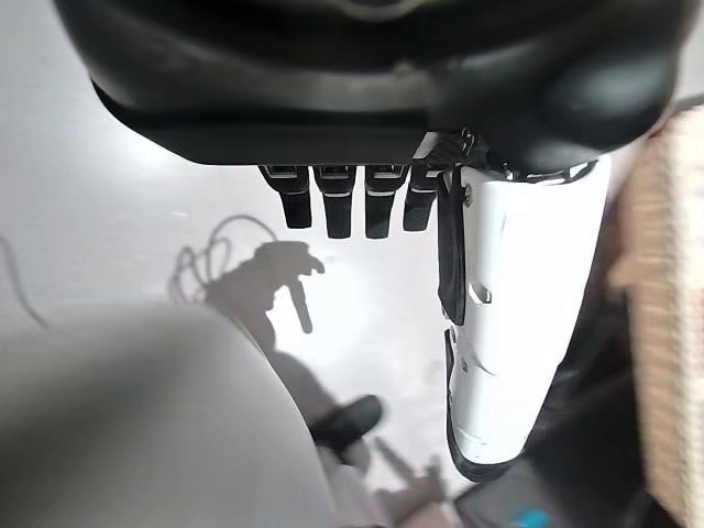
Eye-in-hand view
1. What's the distance from my viewpoint to the point at (98, 272) in centimetres? Just the number.
53.8
2. Distance, the point at (349, 279) to the point at (122, 195) in centimetres? Just the number.
37.7
3. Less than 100 cm from the camera: is that where the point at (349, 279) is?
yep
4. Less than 30 cm from the camera: is that where the point at (310, 310) is?
nope
